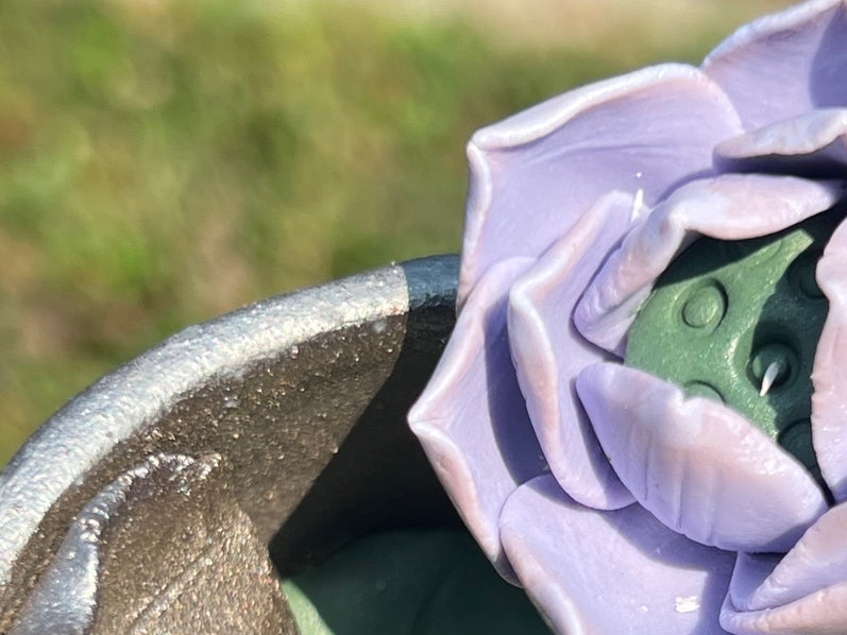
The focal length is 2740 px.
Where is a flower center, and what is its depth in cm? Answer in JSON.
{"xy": [742, 328], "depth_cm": 16.4}
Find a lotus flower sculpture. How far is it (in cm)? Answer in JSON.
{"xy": [762, 353], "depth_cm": 16.4}
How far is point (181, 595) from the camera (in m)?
0.174
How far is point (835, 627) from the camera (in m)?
0.155
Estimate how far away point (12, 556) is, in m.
0.166
